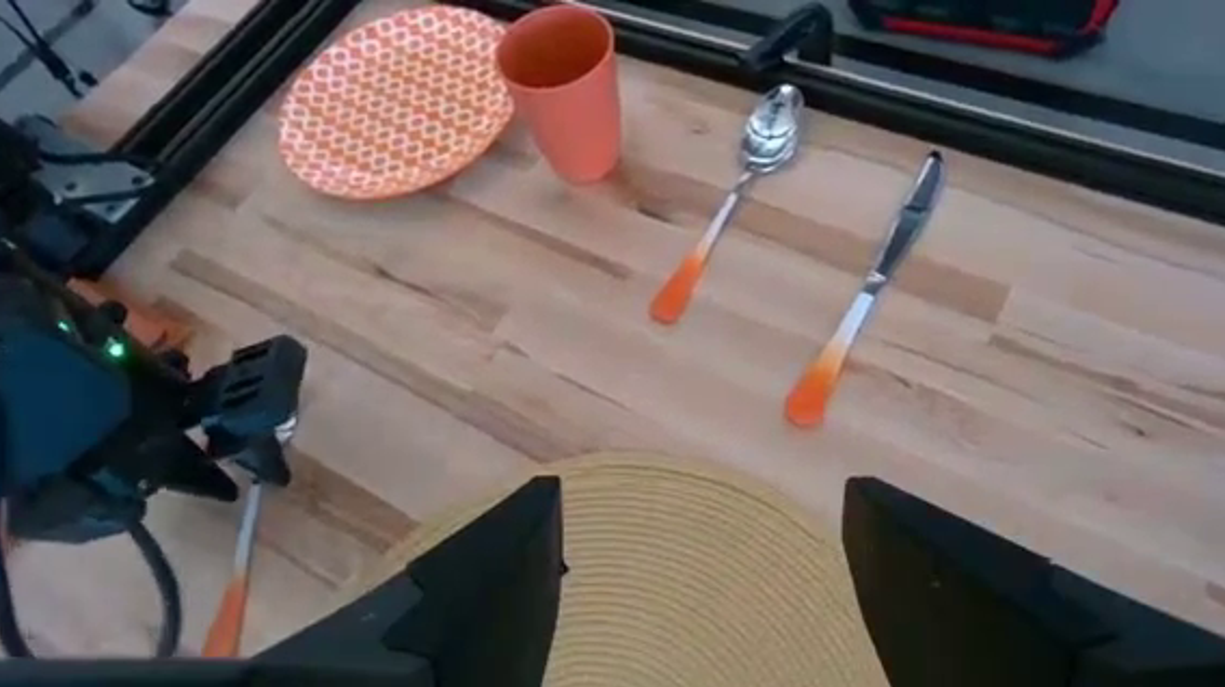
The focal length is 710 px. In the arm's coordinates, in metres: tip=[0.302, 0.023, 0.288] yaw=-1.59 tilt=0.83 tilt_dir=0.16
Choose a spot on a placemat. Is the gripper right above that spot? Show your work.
Placemat: at (716, 679)
Going straight down, the gripper lands at: (773, 669)
Offset right in the image ≈ -0.030 m
Offset up in the image ≈ -0.005 m
Image right, in the arm's axes = (cos(yaw), sin(yaw)) = (cos(-1.59), sin(-1.59)) = (-0.019, -1.000)
Image up, in the arm's axes = (-sin(yaw), cos(yaw)) = (1.000, -0.019)
Move = offset right · image right + offset up · image up = -0.030 · (-0.019, -1.000) + (-0.005) · (1.000, -0.019) = (-0.004, 0.030) m
Goal = tip + move = (0.302, 0.023) + (-0.004, 0.030) = (0.298, 0.053) m
Length of the move = √((-0.004)² + 0.030²) = 0.030 m
Lined up (within 0.02 m)? 0.030 ≥ 0.02, so no
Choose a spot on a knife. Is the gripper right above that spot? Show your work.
Knife: at (806, 407)
Going straight down, the gripper lands at: (773, 669)
Offset right in the image ≈ 0.030 m
Offset up in the image ≈ 0.151 m
Image right, in the arm's axes = (cos(yaw), sin(yaw)) = (cos(-1.59), sin(-1.59)) = (-0.019, -1.000)
Image up, in the arm's axes = (-sin(yaw), cos(yaw)) = (1.000, -0.019)
Move = offset right · image right + offset up · image up = 0.030 · (-0.019, -1.000) + 0.151 · (1.000, -0.019) = (0.150, -0.033) m
Goal = tip + move = (0.302, 0.023) + (0.150, -0.033) = (0.452, -0.010) m
Length of the move = √(0.150² + (-0.033)²) = 0.154 m
Lined up (within 0.02 m)? 0.154 ≥ 0.02, so no
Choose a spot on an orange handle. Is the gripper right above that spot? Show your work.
Orange handle: at (225, 629)
Going straight down, the gripper lands at: (773, 669)
Offset right in the image ≈ -0.327 m
Offset up in the image ≈ 0.023 m
Image right, in the arm's axes = (cos(yaw), sin(yaw)) = (cos(-1.59), sin(-1.59)) = (-0.019, -1.000)
Image up, in the arm's axes = (-sin(yaw), cos(yaw)) = (1.000, -0.019)
Move = offset right · image right + offset up · image up = -0.327 · (-0.019, -1.000) + 0.023 · (1.000, -0.019) = (0.029, 0.327) m
Goal = tip + move = (0.302, 0.023) + (0.029, 0.327) = (0.331, 0.350) m
Length of the move = √(0.029² + 0.327²) = 0.328 m
Lined up (within 0.02 m)? 0.328 ≥ 0.02, so no
